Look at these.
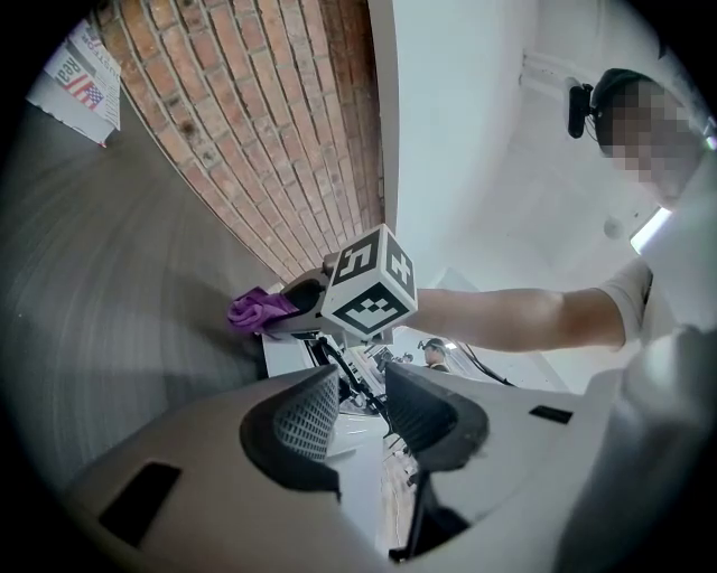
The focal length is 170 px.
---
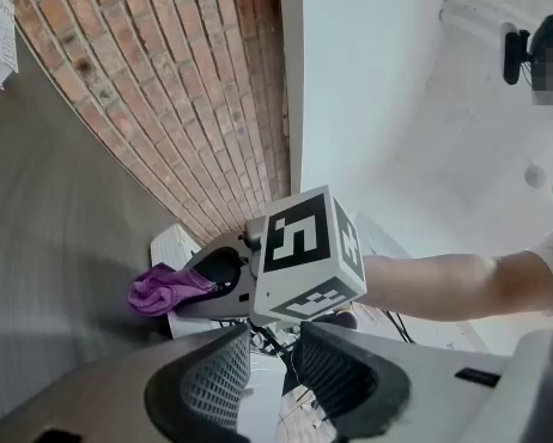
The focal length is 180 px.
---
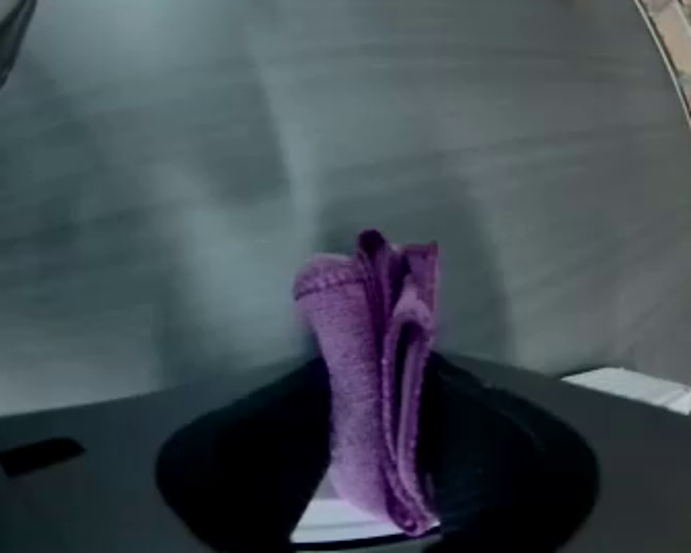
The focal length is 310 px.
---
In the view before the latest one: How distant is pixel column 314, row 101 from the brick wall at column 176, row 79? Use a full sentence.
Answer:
The direct distance between the brick wall at column 176, row 79 and pixel column 314, row 101 works out to 0.52 m.
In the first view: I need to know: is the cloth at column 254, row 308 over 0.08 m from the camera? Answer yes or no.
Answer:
Yes
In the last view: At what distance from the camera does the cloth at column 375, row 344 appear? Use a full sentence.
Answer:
The distance between the lens and the cloth at column 375, row 344 is 0.10 m.
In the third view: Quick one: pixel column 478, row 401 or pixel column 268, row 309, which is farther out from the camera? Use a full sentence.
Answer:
Between pixel column 268, row 309 and pixel column 478, row 401, the object deeper in the scene is pixel column 268, row 309.
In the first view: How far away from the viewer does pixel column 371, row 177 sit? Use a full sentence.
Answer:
Pixel column 371, row 177 is at a depth of 0.74 m.
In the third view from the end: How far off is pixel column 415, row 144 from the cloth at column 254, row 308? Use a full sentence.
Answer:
distance from the cloth at column 254, row 308 to pixel column 415, row 144 is roughly 0.79 m
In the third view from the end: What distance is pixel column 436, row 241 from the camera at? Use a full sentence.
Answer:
The z-distance from the camera to pixel column 436, row 241 is 1.50 m.
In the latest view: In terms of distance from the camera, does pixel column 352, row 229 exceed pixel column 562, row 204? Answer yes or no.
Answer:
No
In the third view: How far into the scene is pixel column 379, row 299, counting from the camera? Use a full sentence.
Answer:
Pixel column 379, row 299 lies at roughly 0.10 m from the camera.
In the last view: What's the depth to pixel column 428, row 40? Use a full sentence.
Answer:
The picture puts pixel column 428, row 40 at a depth of 0.18 m.
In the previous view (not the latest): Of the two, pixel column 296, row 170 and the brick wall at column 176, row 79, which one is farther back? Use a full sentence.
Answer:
Ranking pixel column 296, row 170 and the brick wall at column 176, row 79 by depth, the farther comes out as pixel column 296, row 170.
